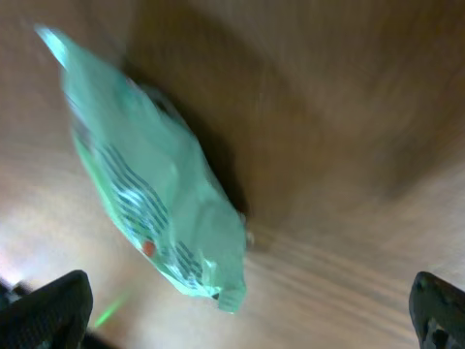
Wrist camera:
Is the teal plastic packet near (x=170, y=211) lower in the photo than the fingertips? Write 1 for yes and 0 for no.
0.

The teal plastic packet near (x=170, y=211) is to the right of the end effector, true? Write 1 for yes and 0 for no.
0

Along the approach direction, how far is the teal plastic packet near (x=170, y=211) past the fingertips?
1.2 in or so.

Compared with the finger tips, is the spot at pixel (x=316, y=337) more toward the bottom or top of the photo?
The spot at pixel (x=316, y=337) is nearer the bottom of the photo than the finger tips.

